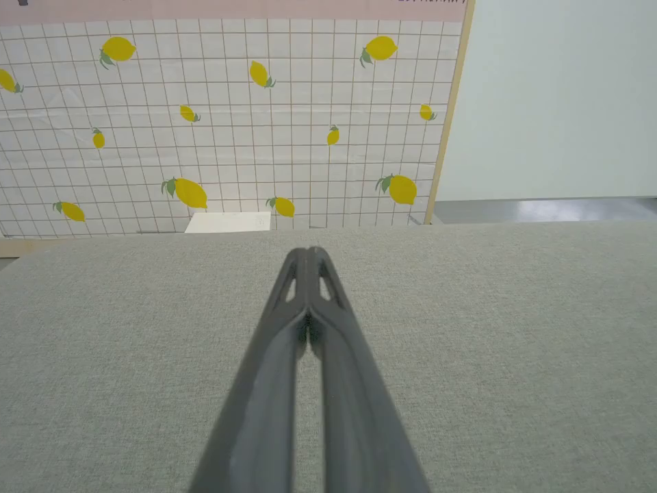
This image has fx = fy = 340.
between pixel <166, 255> and pixel <549, 475> which is further from camera
pixel <166, 255>
between pixel <543, 283> and pixel <113, 48> which is further from camera
pixel <113, 48>
between pixel <358, 45> and pixel <552, 461> which is further from camera
pixel <358, 45>
What's the depth to pixel <286, 90>?
~78.8 cm
